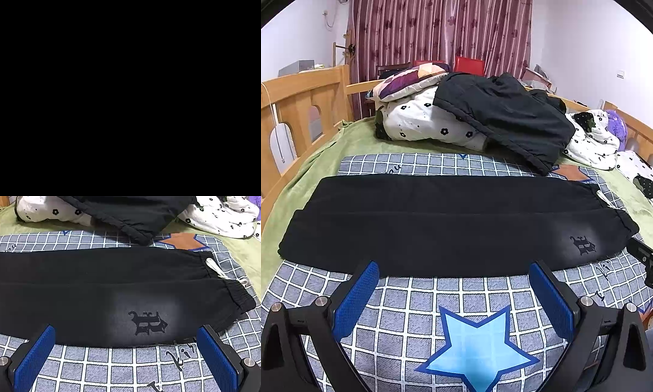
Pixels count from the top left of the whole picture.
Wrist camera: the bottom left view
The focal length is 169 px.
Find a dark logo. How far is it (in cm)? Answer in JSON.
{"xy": [146, 322], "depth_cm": 30.7}
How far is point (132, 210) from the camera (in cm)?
52.3
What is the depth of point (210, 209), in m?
0.819
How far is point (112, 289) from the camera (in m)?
0.361
